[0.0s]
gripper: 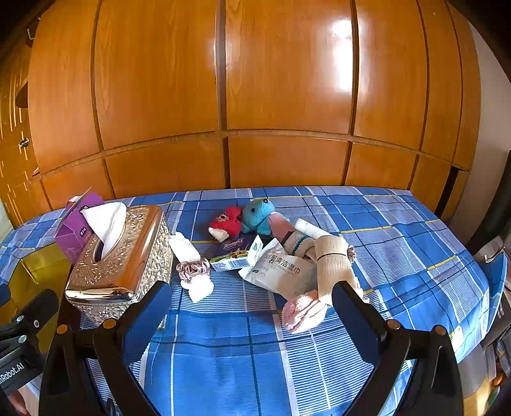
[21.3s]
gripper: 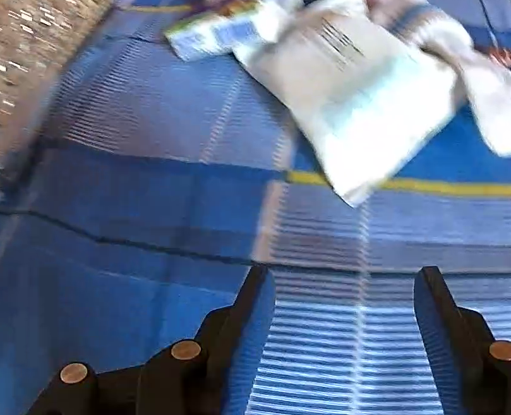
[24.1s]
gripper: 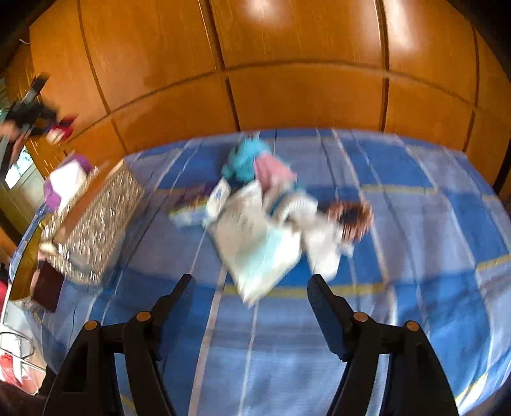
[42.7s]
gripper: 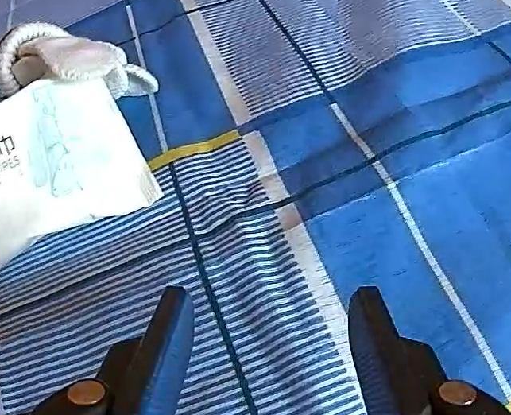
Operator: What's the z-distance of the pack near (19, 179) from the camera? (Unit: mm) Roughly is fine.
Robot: 188
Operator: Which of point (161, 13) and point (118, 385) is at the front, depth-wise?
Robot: point (118, 385)
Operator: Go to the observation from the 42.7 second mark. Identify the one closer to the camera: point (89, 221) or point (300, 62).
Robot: point (89, 221)
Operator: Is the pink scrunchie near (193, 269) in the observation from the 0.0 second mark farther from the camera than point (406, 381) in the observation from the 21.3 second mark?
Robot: Yep.
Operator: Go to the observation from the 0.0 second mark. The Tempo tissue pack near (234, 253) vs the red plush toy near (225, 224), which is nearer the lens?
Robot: Tempo tissue pack
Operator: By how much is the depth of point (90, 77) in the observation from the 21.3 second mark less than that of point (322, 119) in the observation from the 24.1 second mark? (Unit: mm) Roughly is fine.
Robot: 170
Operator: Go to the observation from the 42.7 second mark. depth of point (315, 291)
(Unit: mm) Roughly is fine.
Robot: 167
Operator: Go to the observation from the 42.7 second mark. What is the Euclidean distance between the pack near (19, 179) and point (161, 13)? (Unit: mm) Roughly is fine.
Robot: 153
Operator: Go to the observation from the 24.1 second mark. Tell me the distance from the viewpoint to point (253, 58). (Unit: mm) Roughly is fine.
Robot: 319
